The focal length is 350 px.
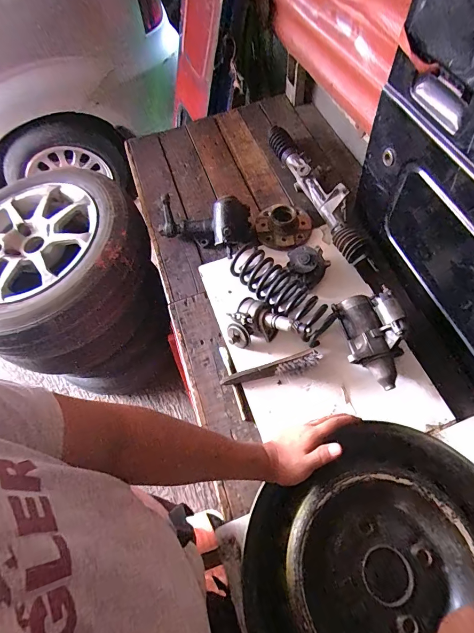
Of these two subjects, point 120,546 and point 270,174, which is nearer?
point 120,546

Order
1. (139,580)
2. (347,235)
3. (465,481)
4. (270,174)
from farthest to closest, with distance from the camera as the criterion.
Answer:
1. (270,174)
2. (347,235)
3. (465,481)
4. (139,580)

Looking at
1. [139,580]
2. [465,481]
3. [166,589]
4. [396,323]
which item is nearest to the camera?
[139,580]

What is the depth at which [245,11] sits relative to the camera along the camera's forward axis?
3.305 ft

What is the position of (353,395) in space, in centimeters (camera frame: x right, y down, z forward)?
(23.6, 15.9, 70.9)

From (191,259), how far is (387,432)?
588 millimetres

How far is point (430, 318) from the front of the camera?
0.716 m

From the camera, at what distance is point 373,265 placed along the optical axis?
2.604 feet

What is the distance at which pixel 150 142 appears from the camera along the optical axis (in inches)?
40.63

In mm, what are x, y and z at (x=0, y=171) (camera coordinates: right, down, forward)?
(-1128, -694, 1640)

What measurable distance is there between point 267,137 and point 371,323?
646 mm

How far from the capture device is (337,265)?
32.93 inches

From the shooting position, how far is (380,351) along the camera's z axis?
0.676m

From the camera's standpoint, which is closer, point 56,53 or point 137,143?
point 137,143

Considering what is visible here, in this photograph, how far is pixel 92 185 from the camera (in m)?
1.015

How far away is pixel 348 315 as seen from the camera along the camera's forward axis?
72.0 centimetres

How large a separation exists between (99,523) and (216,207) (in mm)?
687

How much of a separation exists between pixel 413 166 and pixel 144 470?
2.222 feet

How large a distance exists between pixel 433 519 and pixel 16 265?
1.045 meters

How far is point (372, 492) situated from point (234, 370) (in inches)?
13.15

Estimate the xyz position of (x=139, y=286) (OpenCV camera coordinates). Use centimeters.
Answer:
(-27.0, -8.4, 96.5)

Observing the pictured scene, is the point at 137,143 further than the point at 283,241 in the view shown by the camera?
Yes

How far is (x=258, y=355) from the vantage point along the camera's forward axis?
0.753 meters
